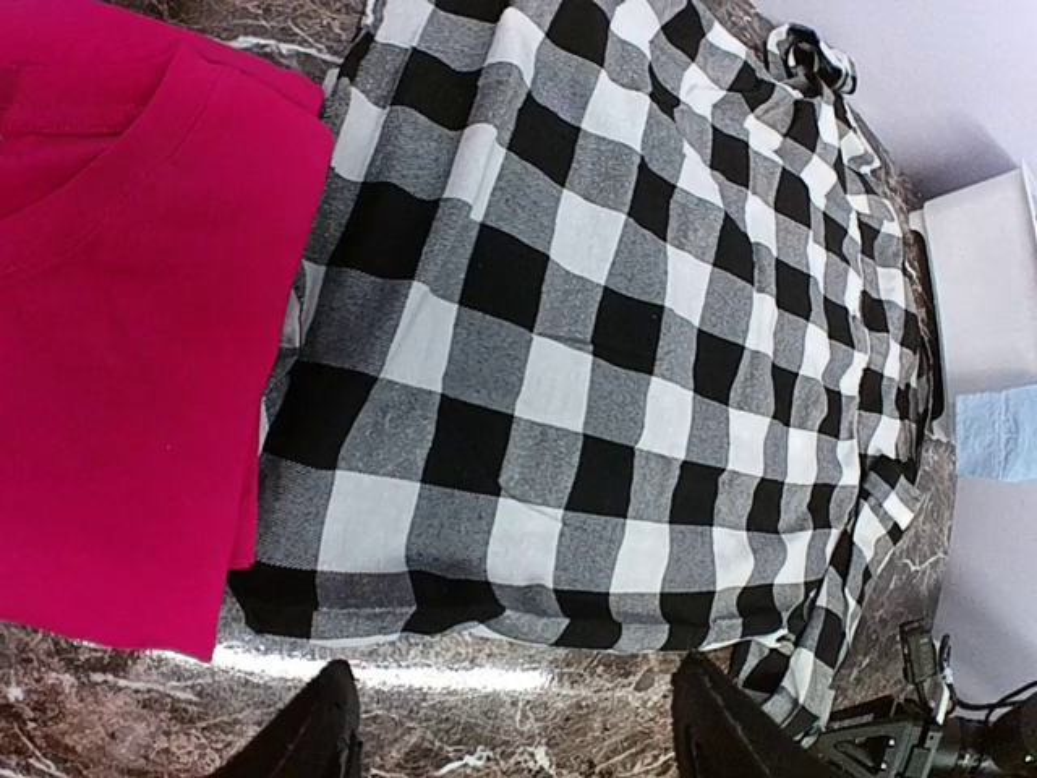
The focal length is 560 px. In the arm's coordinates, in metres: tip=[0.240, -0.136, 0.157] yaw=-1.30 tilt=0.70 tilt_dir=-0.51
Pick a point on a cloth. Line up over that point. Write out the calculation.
Cloth: pixel (164, 154)
Where the gripper would land: (345, 548)
Offset right in the picture ≈ -0.075 m
Offset up in the picture ≈ 0.139 m
Picture right, in the arm's axes = (cos(yaw), sin(yaw)) = (cos(-1.30), sin(-1.30)) = (0.267, -0.964)
Picture up, in the arm's axes = (-sin(yaw), cos(yaw)) = (0.964, 0.267)
Move = offset right × picture right + offset up × picture up = -0.075 × (0.267, -0.964) + 0.139 × (0.964, 0.267) = (0.114, 0.109) m
Target = tip + move = (0.240, -0.136) + (0.114, 0.109) = (0.354, -0.027) m
Length of the move = √(0.114² + 0.109²) = 0.158 m
Lined up to begin with (within 0.02 m)? 0.158 ≥ 0.02, so no
